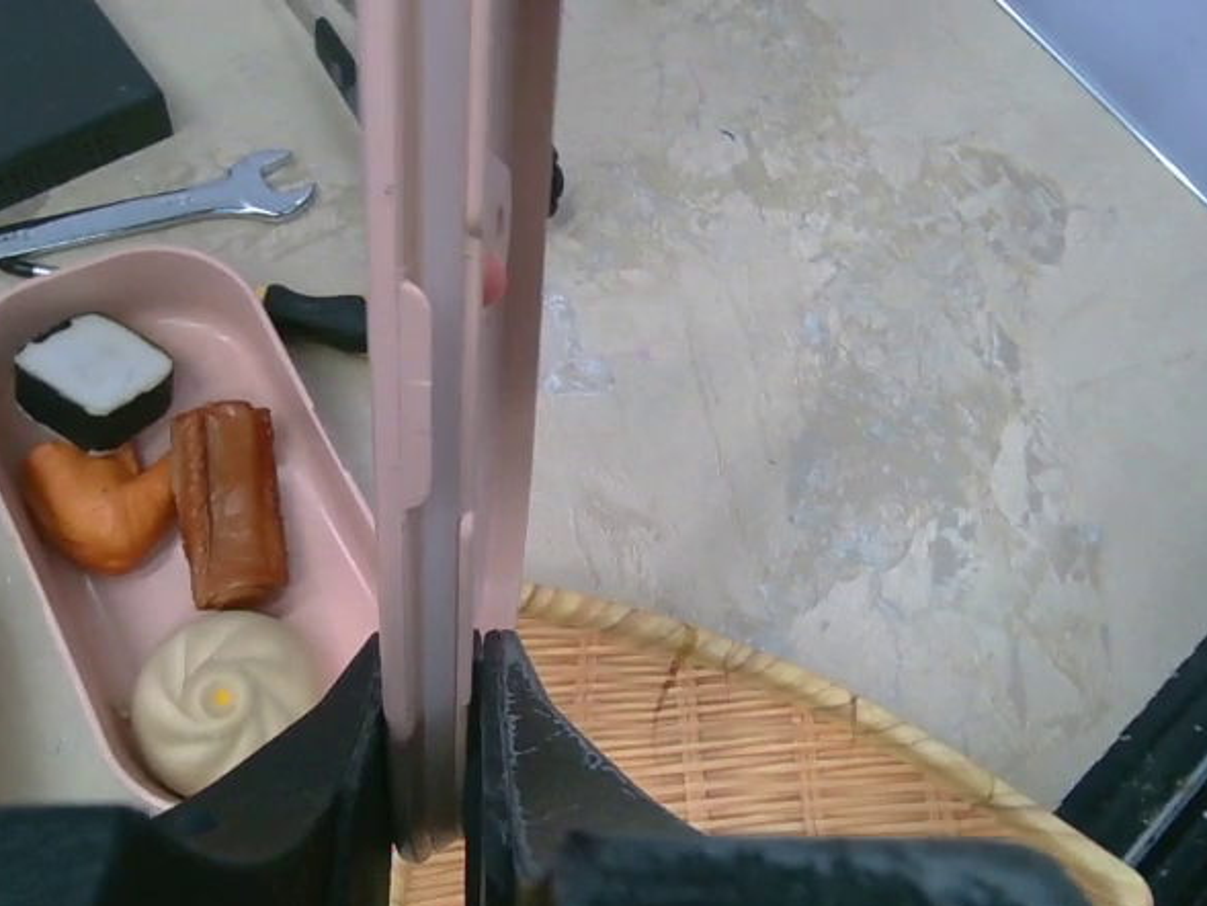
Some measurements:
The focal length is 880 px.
how wide is the brown sausage at column 222, row 435, more than 13 millimetres? Return a boolean.
true
how far apart the woven bamboo tray at column 765, row 753 and the brown sausage at column 222, row 435
Write numbers in words.
two hundred sixteen millimetres
what is distance of the brown sausage at column 222, row 435 to the camera
Write numbers in words.
three hundred one millimetres
